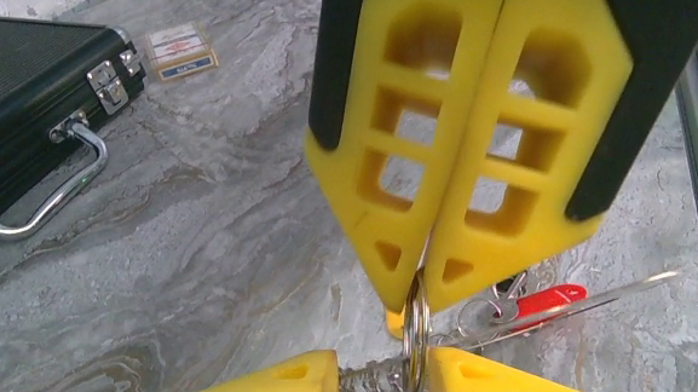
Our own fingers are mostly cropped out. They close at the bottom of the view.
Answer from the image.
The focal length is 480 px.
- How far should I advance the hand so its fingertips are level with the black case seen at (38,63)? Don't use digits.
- Thirty-one centimetres.
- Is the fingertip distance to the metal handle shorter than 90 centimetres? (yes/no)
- Yes.
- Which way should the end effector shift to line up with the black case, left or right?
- Left.
